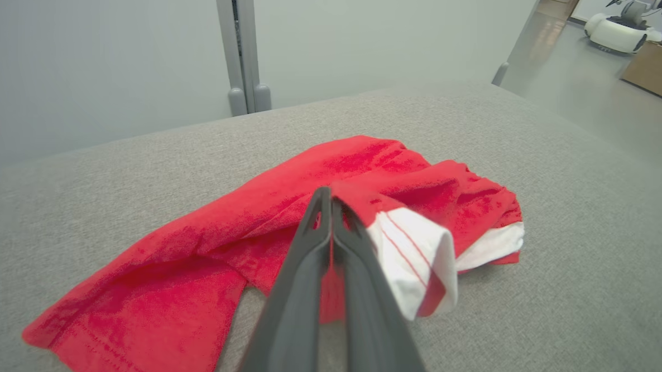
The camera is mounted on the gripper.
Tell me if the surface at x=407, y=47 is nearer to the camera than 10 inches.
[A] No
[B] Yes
[A] No
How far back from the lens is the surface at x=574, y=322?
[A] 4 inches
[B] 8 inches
[B] 8 inches
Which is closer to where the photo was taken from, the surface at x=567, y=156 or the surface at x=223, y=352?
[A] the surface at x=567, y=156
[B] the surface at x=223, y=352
[B] the surface at x=223, y=352
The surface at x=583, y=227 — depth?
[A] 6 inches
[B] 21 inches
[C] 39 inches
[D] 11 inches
[D] 11 inches
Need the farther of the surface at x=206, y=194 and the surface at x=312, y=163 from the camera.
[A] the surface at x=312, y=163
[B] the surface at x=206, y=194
[B] the surface at x=206, y=194
